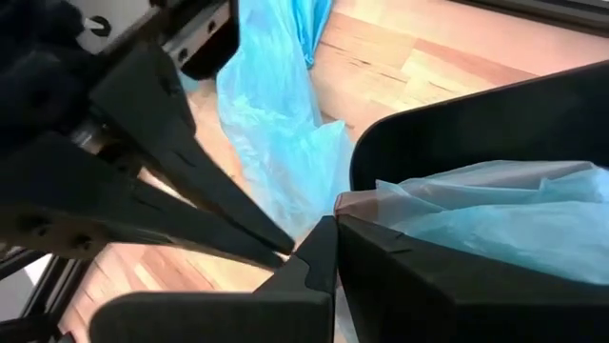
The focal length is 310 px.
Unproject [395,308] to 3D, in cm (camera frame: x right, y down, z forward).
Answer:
(1.8, 2.8, 6.3)

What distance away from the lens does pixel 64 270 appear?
1.761ft

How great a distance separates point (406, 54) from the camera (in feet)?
1.194

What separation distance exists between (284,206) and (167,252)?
0.765ft

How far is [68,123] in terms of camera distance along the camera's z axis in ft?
0.316

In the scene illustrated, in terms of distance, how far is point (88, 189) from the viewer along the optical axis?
8.6 cm

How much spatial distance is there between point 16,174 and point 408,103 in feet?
1.135

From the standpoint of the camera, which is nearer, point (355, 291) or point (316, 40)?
point (355, 291)

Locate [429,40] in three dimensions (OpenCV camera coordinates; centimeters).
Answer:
(14.4, -15.4, 35.6)

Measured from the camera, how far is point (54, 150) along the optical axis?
0.081 m

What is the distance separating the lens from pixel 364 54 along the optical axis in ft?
1.267

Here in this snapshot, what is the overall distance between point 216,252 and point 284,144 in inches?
8.85

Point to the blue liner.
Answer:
(495, 210)

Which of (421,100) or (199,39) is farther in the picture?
(421,100)

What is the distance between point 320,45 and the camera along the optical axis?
0.416 meters

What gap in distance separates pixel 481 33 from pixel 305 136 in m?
0.225

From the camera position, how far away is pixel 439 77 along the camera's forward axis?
344 mm

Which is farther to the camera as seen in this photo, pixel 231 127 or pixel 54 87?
pixel 231 127
